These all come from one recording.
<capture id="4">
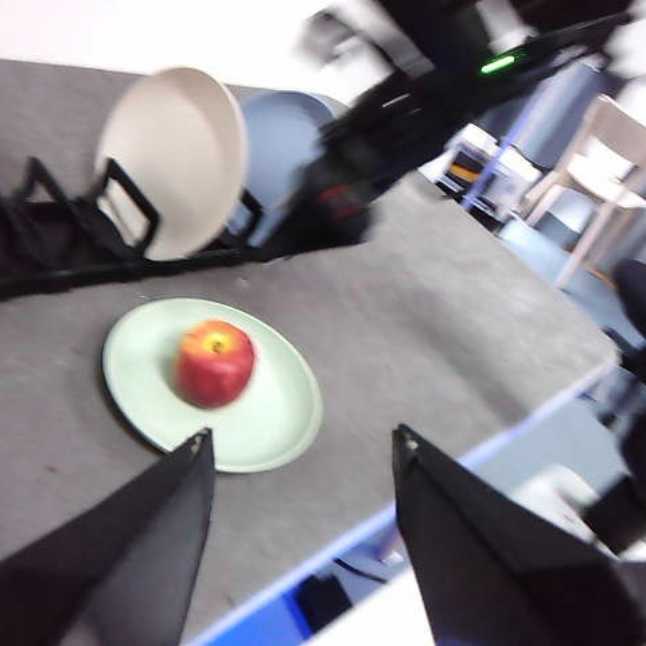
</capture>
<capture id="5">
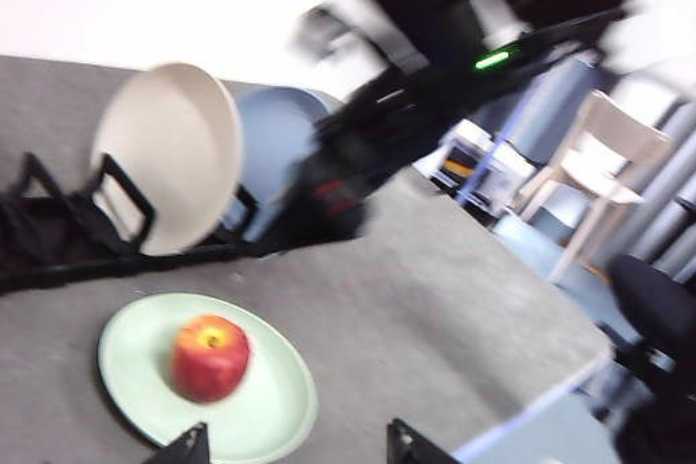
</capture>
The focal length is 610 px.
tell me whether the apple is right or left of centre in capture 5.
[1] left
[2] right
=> [1]
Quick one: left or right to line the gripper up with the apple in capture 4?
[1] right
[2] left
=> [2]
